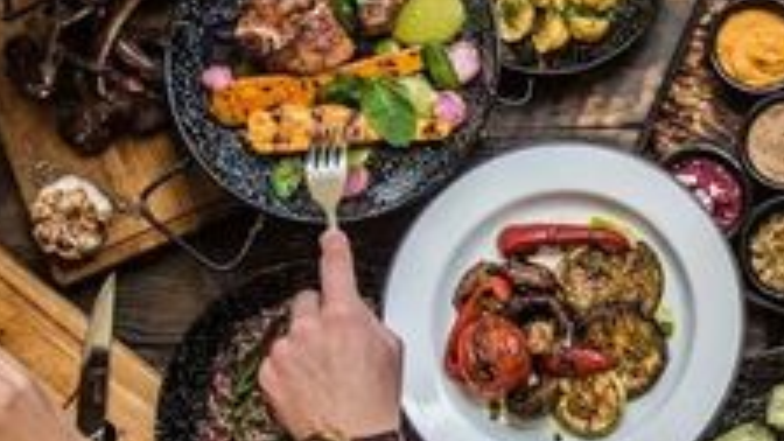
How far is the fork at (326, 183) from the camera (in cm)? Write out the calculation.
Edge pixels: (330, 138), (330, 229)
Real size ≈ 10.9 cm
Size in pixels = 229 - 138 = 91 px
Focal length ≈ 1670 px
Depth = focal length · real size / size in pixels = 1670 · 10.9 / 91 = 200.0 cm
